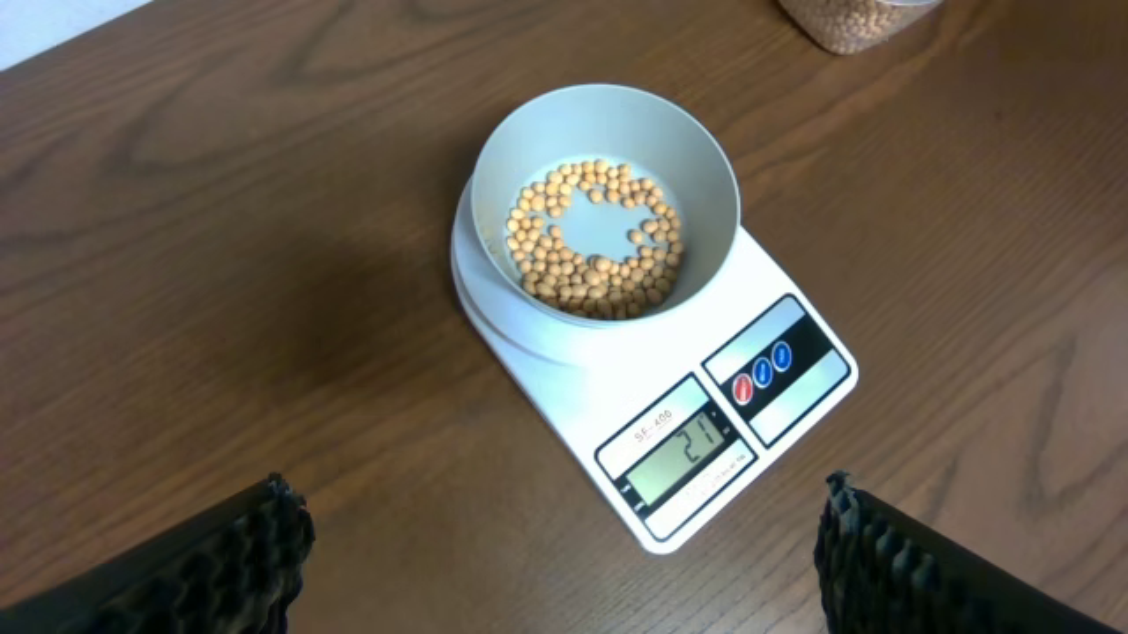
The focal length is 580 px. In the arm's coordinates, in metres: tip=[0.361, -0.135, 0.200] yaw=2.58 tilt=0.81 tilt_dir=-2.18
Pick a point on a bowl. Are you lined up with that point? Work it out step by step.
Bowl: at (600, 150)
Spot straight below the gripper: (542, 524)
Error right in the image: about 0.025 m
Error up in the image: about 0.185 m
Image right, in the arm's axes = (cos(yaw), sin(yaw)) = (cos(2.58), sin(2.58)) = (-0.846, 0.533)
Image up, in the arm's axes = (-sin(yaw), cos(yaw)) = (-0.533, -0.846)
Move = error right * image right + error up * image up = 0.025 * (-0.846, 0.533) + 0.185 * (-0.533, -0.846) = (-0.120, -0.143) m
Target = tip + move = (0.361, -0.135) + (-0.120, -0.143) = (0.241, -0.278) m
Distance to move = sqrt((-0.120)^2 + (-0.143)^2) = 0.187 m
Lined up (within 0.02 m)? 0.187 >= 0.02, so no
